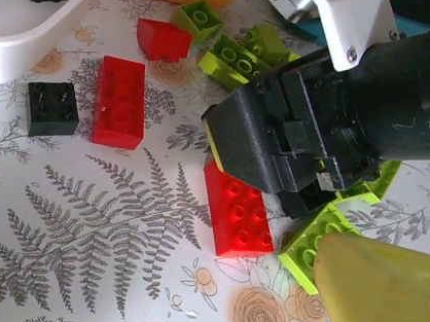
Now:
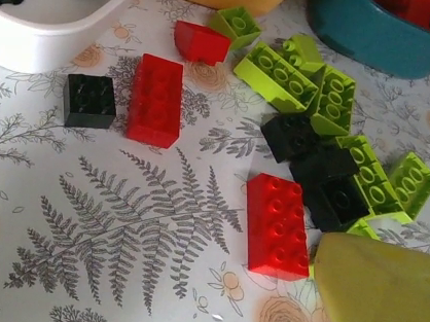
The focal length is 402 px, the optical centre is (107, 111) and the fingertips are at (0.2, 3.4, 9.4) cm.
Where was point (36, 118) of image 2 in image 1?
out of view
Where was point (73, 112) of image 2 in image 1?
[35, 121]
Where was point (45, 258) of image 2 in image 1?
[15, 272]
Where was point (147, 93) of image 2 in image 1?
[110, 95]
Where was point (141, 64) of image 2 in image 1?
[103, 66]
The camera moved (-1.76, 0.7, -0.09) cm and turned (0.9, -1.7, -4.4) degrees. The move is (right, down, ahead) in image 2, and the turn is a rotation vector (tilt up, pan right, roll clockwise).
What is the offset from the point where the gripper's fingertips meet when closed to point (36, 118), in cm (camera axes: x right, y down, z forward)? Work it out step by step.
Same point in image 1: out of view, so can't triangulate
Depth ≈ 27.0 cm
Right of the camera = (x - centre x) · depth / focal length = (36 - 107) · 27.0 / 402 = -4.8 cm
Down from the camera = (y - centre y) · depth / focal length = (118 - 111) · 27.0 / 402 = 0.5 cm
Offset = (right, down, depth) - fingertips = (-4.8, 0.5, 27.0) - (0.2, 3.4, 9.4) = (-5.0, -2.9, 17.6) cm
Would the fingertips close on that exact spot? no
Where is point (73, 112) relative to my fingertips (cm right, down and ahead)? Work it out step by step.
Same point in image 1: (35, 121)
Lens distortion: small
Without the rotation = (35, 121) rotated by (-0.9, 1.7, 4.4) degrees = (46, 122)
Shift in x = 46 - 73 = -27 px
Pixels from centre = 46 - 107 = -61 px
Depth = (focal length · move right - pixels from centre · move ahead) / shift = (402 · (-1.76) - (-61) · (-0.09)) / (-27) = (-707.52 - 5.49) / (-27) = -713.01 / (-27) = 26.4 cm
Right of the camera = (x - centre x) · depth / focal length = (73 - 107) · 26.4 / 402 = -2.2 cm
Down from the camera = (y - centre y) · depth / focal length = (112 - 111) · 26.4 / 402 = 0.1 cm
Offset = (right, down, depth) - fingertips = (-2.2, 0.1, 26.4) - (0.2, 3.4, 9.4) = (-2.4, -3.3, 17.0) cm
Would the fingertips close on that exact spot? no
